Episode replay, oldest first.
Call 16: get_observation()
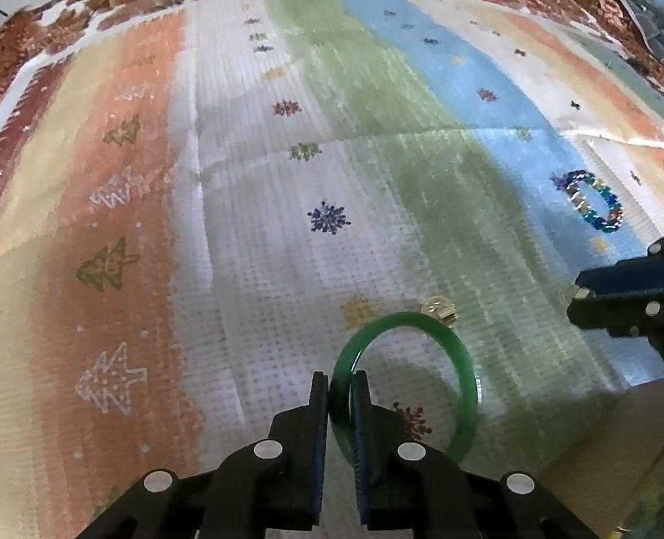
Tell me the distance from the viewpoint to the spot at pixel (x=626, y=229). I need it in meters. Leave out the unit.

0.215

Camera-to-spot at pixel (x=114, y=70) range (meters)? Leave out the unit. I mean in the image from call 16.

0.306

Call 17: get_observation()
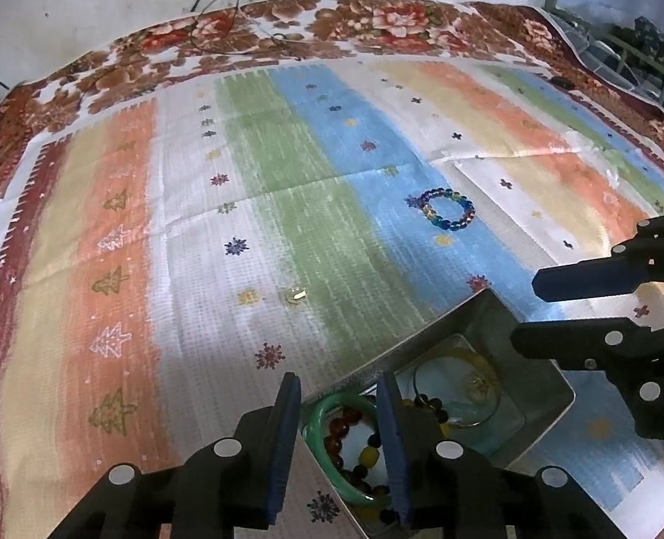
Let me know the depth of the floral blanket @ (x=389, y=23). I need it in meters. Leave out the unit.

0.816

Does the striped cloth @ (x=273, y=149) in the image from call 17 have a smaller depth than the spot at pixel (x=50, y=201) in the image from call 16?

Nope

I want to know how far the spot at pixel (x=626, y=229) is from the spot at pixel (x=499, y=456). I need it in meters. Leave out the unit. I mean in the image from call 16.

0.221

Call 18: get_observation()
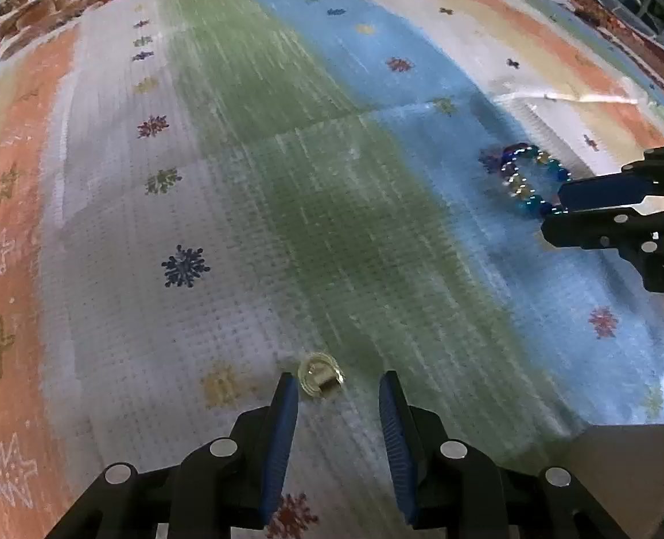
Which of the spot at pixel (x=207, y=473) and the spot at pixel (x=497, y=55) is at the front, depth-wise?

spot at pixel (x=207, y=473)

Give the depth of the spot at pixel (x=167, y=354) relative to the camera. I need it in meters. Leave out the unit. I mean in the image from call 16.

0.152

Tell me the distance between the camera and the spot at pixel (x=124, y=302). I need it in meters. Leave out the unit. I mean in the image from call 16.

0.165

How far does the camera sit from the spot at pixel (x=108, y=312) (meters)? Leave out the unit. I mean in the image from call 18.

0.142

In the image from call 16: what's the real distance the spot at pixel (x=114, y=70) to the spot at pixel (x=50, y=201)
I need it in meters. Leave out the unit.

0.212

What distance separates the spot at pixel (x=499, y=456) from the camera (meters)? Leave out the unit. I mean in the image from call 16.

0.136

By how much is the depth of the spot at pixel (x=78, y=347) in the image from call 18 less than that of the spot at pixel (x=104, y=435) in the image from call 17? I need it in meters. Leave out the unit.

0.067

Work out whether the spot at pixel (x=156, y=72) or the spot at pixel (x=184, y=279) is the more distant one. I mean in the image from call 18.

spot at pixel (x=156, y=72)

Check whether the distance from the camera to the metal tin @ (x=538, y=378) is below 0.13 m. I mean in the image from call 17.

Nope

